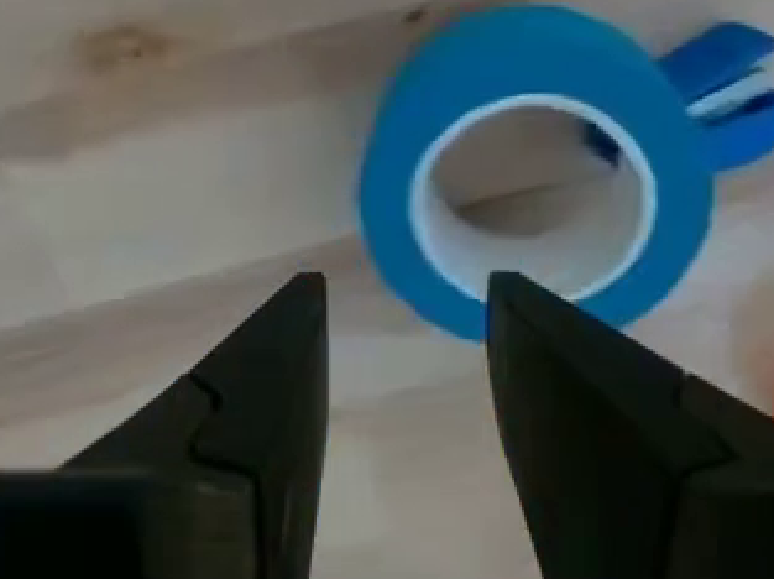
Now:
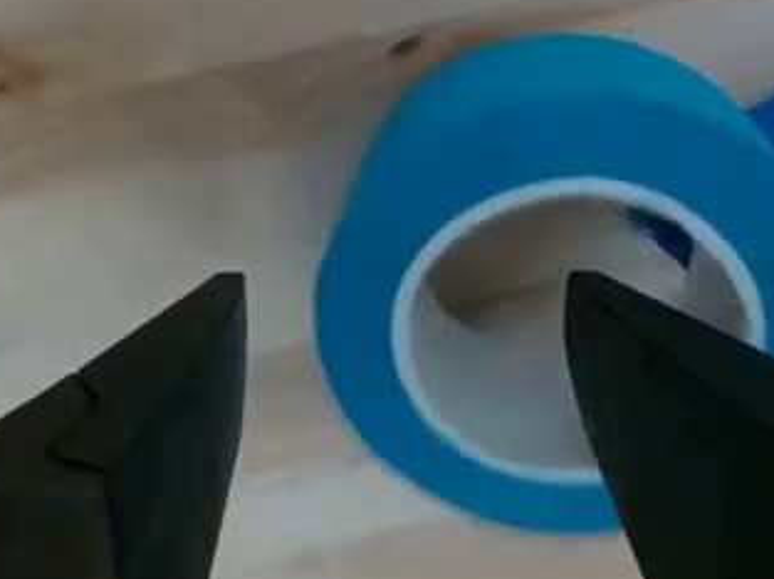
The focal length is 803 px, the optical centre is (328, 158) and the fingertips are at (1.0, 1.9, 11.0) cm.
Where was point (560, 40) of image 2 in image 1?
[522, 11]
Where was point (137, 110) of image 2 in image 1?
[230, 68]
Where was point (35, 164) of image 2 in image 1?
[161, 107]
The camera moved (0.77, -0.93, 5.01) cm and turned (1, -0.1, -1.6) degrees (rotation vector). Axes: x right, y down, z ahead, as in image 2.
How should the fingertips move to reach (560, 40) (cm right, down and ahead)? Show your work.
Match in image 1: (522, 11)
Lens distortion: small
Corrected for the turn = (522, 11) rotated by (-1, 0.1, 1.6) degrees = (527, 31)
Disparity in x = 527 - 560 = -33 px
Pixels from centre = 527 - 328 = 199 px
Depth = (focal length · move right - pixels from centre · move ahead) / disparity = (803 · 0.77 - 199 · 5.01) / (-33) = (618.31 - 996.99) / (-33) = -378.68 / (-33) = 11.5 cm
Right of the camera = (x - centre x) · depth / focal length = (560 - 328) · 11.5 / 803 = 3.3 cm
Down from the camera = (y - centre y) · depth / focal length = (40 - 158) · 11.5 / 803 = -1.7 cm
Offset = (right, down, depth) - fingertips = (3.3, -1.7, 11.5) - (1.0, 1.9, 11.0) = (2.3, -3.6, 0.5) cm
Between the fingers? no
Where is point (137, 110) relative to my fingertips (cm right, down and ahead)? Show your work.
Match in image 1: (230, 68)
Lens distortion: small
Corrected for the turn = (230, 68) rotated by (-1, 0.1, 1.6) degrees = (234, 80)
Disparity in x = 234 - 137 = 97 px
Pixels from centre = 234 - 328 = -94 px
Depth = (focal length · move right - pixels from centre · move ahead) / disparity = (803 · 0.77 - (-94) · 5.01) / 97 = (618.31 - (-470.94)) / 97 = 1089.25 / 97 = 11.2 cm
Right of the camera = (x - centre x) · depth / focal length = (137 - 328) · 11.2 / 803 = -2.7 cm
Down from the camera = (y - centre y) · depth / focal length = (110 - 158) · 11.2 / 803 = -0.7 cm
Offset = (right, down, depth) - fingertips = (-2.7, -0.7, 11.2) - (1.0, 1.9, 11.0) = (-3.7, -2.6, 0.2) cm
Between the fingers? no
